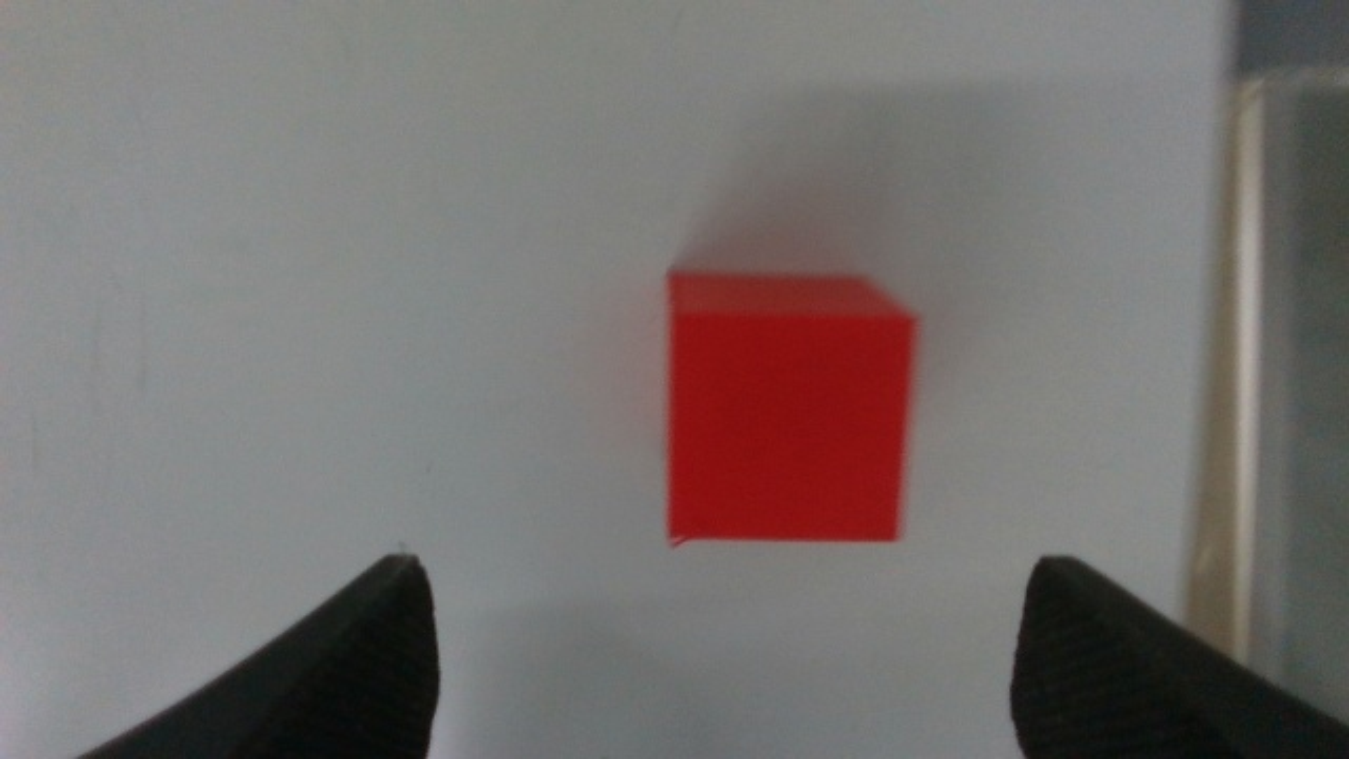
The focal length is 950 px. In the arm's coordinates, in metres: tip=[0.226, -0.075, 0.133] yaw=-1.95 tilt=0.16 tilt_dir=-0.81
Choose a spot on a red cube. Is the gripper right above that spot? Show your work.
Red cube: pixel (787, 407)
Where the gripper would land: (680, 473)
Error right in the image: about 0.020 m
Error up in the image: about 0.014 m
Image right, in the arm's axes = (cos(yaw), sin(yaw)) = (cos(-1.95), sin(-1.95)) = (-0.370, -0.929)
Image up, in the arm's axes = (-sin(yaw), cos(yaw)) = (0.929, -0.370)
Move = error right * image right + error up * image up = 0.020 * (-0.370, -0.929) + 0.014 * (0.929, -0.370) = (0.006, -0.024) m
New position = tip + move = (0.226, -0.075) + (0.006, -0.024) = (0.232, -0.099) m
Distance to move = sqrt(0.006^2 + (-0.024)^2) = 0.025 m
Lined up (within 0.02 m)? 0.025 >= 0.02, so no
